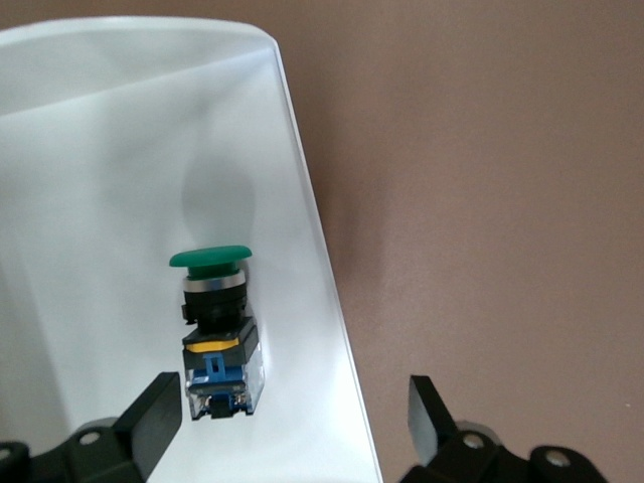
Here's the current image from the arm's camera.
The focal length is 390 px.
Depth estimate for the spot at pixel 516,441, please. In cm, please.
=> 28.8 centimeters
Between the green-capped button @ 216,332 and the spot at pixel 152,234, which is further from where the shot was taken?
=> The spot at pixel 152,234
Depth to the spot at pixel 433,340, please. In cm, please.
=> 28.4 centimeters
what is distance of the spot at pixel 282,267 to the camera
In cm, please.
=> 20.7 centimeters
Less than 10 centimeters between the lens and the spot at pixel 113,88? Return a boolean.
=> False
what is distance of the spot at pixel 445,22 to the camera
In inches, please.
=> 10.4 inches
